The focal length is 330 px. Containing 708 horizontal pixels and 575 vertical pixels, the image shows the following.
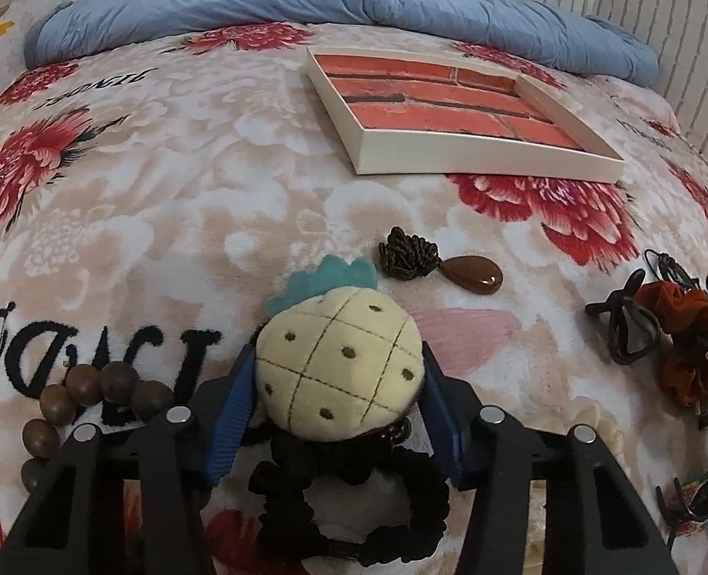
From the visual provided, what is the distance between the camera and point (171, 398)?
0.372ft

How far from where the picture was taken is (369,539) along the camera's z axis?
0.297 ft

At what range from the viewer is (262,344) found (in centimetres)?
11.3

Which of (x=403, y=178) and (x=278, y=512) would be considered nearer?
(x=278, y=512)

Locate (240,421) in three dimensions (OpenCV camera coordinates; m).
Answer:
(-0.034, 0.041, 0.092)

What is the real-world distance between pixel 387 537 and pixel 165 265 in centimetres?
16.2

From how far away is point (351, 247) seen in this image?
0.183 metres

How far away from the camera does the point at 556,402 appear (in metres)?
0.139

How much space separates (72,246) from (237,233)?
0.376 feet

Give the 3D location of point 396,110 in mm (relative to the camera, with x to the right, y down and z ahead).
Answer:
(44, -173, 293)

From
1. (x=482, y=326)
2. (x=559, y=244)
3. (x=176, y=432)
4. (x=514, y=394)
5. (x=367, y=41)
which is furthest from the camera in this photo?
(x=367, y=41)

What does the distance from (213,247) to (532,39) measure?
3.188 feet

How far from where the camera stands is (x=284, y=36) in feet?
1.588

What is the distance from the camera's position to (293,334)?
111 mm

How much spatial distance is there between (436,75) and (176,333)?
0.445m

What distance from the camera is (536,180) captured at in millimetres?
259

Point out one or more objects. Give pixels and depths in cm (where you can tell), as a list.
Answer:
- rolled blue quilt (334,6): 56.0 cm
- black hair tie (283,515)
- brick-pattern floor (474,96): 36.5 cm
- brown teardrop pendant (475,276): 17.9 cm

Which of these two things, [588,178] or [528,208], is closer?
[528,208]
